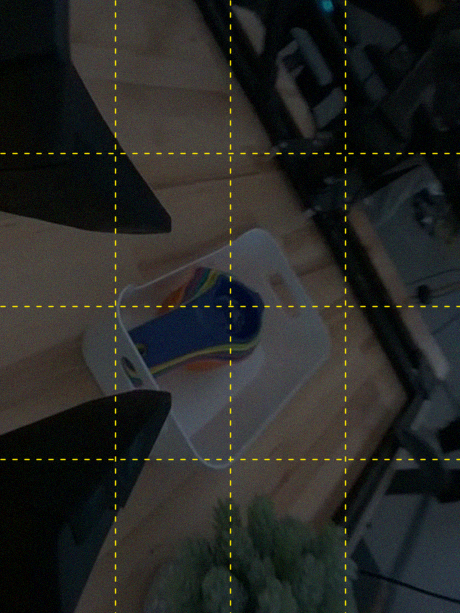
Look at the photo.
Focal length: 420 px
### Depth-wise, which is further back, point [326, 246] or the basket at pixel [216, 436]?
point [326, 246]

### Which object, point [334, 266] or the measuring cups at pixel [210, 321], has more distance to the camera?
point [334, 266]

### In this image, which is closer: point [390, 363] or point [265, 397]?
point [265, 397]

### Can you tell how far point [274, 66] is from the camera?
58.9 cm

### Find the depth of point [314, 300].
55.2 cm

